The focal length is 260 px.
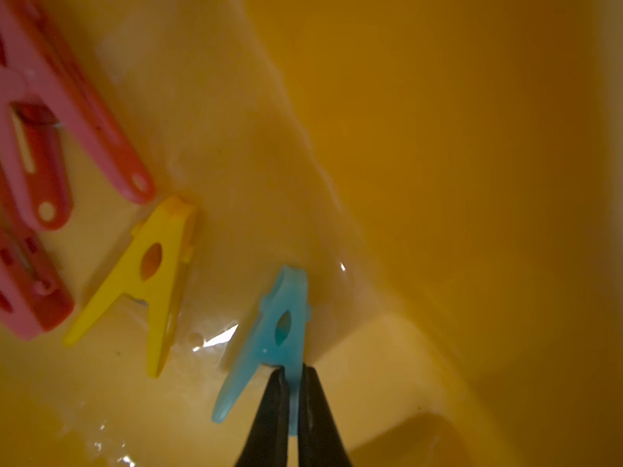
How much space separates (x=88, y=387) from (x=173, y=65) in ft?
0.37

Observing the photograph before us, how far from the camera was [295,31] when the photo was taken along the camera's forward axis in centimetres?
6.5

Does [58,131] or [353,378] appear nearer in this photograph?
[58,131]

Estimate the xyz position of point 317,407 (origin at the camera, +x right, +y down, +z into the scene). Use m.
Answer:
(0.001, 0.046, 0.074)

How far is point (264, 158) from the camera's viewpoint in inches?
3.01

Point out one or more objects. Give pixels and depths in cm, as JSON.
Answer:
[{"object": "yellow clothespin", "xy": [151, 279], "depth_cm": 7.7}, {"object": "teal clothespin", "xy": [277, 327], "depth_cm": 9.0}]

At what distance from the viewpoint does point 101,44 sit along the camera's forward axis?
0.06m

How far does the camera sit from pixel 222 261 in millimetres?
85

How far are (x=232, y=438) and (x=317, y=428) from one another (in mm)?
69

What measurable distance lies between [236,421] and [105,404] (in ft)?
0.17

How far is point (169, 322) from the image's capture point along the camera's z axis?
84 mm

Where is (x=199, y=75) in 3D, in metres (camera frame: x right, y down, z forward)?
(-0.029, -0.039, 0.067)

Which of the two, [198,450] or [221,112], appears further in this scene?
[198,450]

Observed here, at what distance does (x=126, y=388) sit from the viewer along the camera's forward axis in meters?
0.10

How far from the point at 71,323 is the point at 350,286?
0.10 m

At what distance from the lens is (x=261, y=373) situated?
100mm

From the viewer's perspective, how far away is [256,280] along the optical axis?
8.9cm
